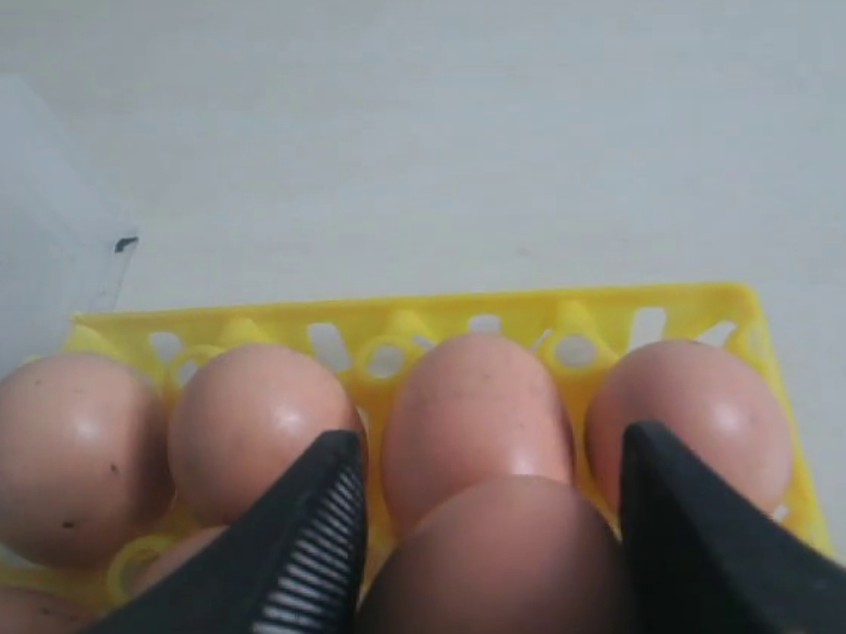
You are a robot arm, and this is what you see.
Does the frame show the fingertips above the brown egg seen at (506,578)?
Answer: yes
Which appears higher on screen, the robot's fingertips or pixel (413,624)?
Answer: the robot's fingertips
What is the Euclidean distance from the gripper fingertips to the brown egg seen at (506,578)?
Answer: approximately 3.0 centimeters
